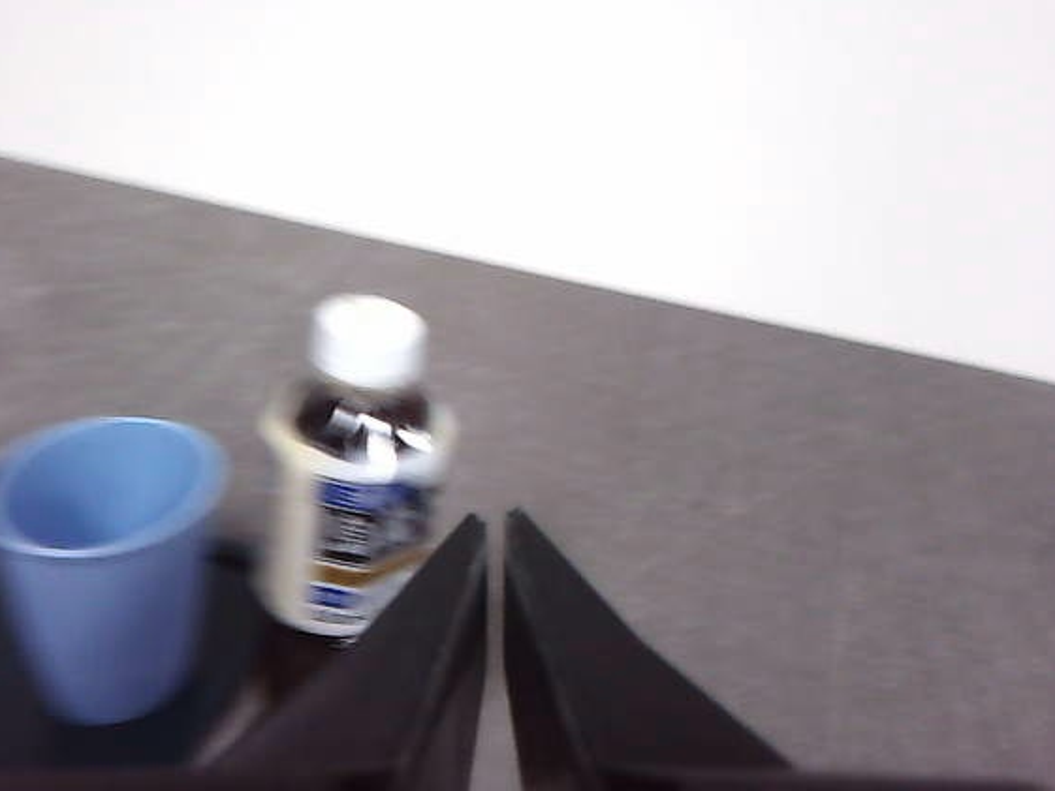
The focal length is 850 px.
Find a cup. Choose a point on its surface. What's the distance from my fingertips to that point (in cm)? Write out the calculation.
Where the fingertips would meet: at (497, 540), depth ≈ 12.3 cm
Cup: at (100, 557), depth ≈ 29.6 cm
Forward = object depth - fingertip depth = 29.6 - 12.3 = 17.3 cm
Right of the fingertips ≈ -13.6 cm
Down from the fingertips ≈ 4.7 cm
Distance = sqrt(forward^2 + right^2 + down^2) = sqrt(17.3^2 + (-13.6)^2 + 4.7^2) = 22.5 cm
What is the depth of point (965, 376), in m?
0.732
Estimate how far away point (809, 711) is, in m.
0.412
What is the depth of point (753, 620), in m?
0.457
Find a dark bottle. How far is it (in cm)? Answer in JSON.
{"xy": [362, 465], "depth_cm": 26.4}
